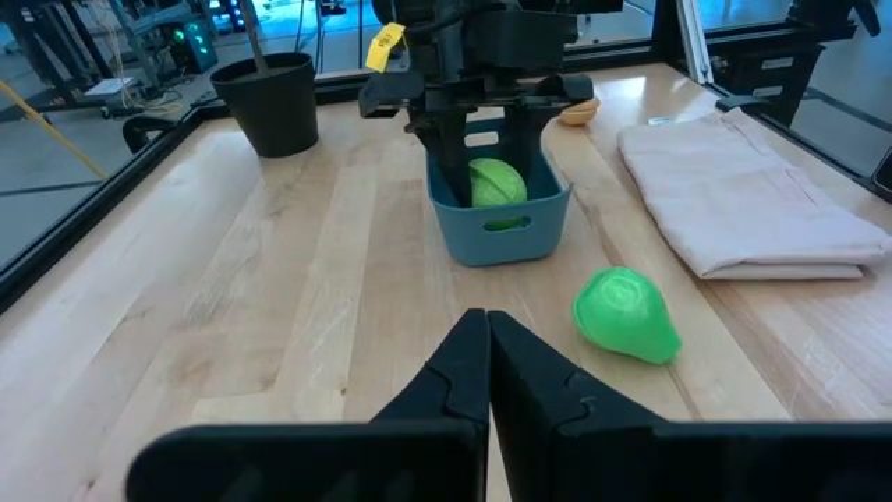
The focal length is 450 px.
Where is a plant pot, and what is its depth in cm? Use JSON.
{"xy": [271, 99], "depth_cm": 51.1}
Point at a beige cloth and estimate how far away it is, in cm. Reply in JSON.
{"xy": [750, 223], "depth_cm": 32.9}
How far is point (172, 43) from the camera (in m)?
4.237
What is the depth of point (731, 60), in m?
0.708
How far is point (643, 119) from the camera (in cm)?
53.5
